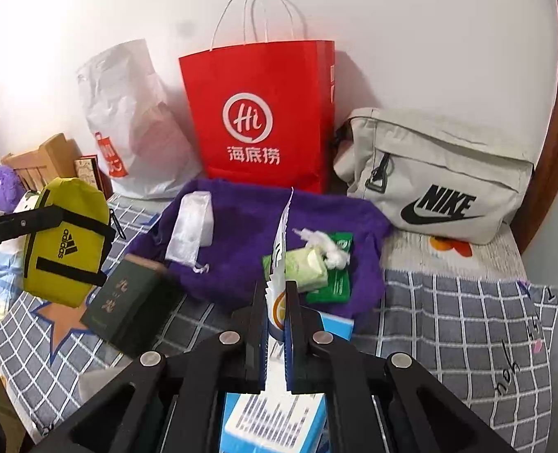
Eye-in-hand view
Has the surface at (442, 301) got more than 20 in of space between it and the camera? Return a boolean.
False
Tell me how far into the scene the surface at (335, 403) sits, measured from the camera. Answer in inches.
Around 2.1 in.
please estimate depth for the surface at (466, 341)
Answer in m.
Depth: 0.229 m.
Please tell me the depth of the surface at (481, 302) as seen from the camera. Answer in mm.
264 mm.
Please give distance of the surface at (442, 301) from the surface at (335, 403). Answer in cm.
Estimated: 31.1 cm.
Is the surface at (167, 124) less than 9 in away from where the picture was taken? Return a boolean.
False
